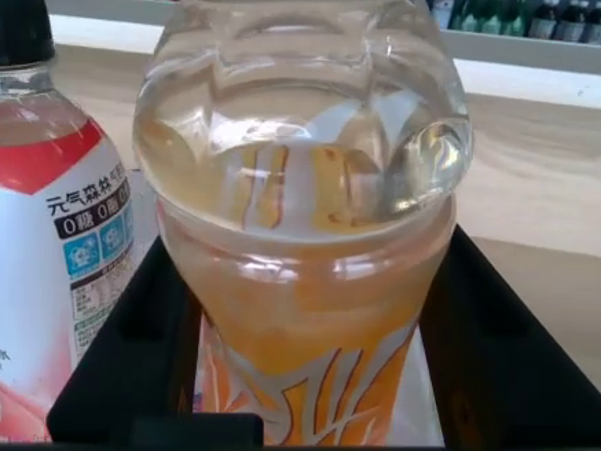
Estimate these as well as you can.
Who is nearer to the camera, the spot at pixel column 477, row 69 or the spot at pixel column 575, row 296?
The spot at pixel column 477, row 69.
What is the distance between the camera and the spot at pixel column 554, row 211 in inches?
16.2 inches.
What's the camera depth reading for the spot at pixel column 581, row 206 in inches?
16.0 inches.
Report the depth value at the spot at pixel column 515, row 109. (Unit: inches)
14.5 inches.
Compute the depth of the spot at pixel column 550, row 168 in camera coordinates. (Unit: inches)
15.4 inches.
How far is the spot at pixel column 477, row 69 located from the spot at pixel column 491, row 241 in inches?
8.1 inches.
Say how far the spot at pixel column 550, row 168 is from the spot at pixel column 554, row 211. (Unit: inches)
1.7 inches.
